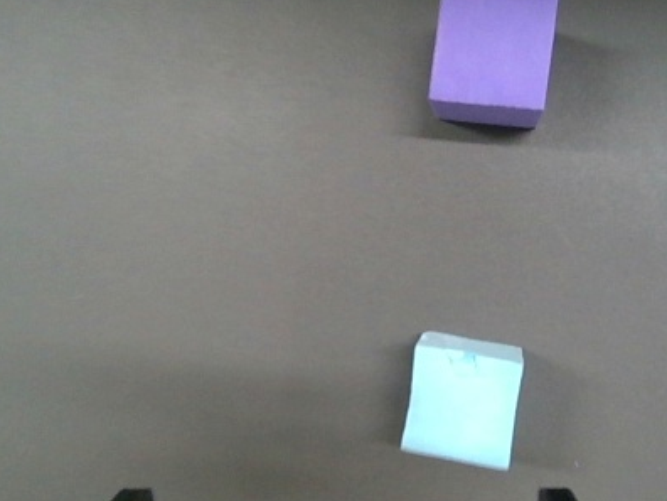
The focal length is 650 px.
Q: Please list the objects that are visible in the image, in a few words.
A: Purple block, pale blue block, dark gripper tips
Q: How far into the scene is the spot at pixel <656, 122>, counting from the camera, in metres? Reply in plain English.
A: The distance from the camera to the spot at pixel <656, 122> is 0.378 meters.
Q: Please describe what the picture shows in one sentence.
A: The picture shows a purple block near the top edge and a pale blue block lower down, both resting on a plain greyish-brown surface.
Q: What depth does the camera see the purple block at <492, 56> at, in metres? Reply in plain English.
A: Along the camera's viewing axis, the purple block at <492, 56> is 0.345 meters out.
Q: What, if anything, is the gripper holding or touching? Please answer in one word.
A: Nothing
Q: Is the separation between the spot at pixel <433, 287> and the camera under 0.2 meters?
A: no
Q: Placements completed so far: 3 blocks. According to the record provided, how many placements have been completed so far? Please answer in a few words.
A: 3 blocks
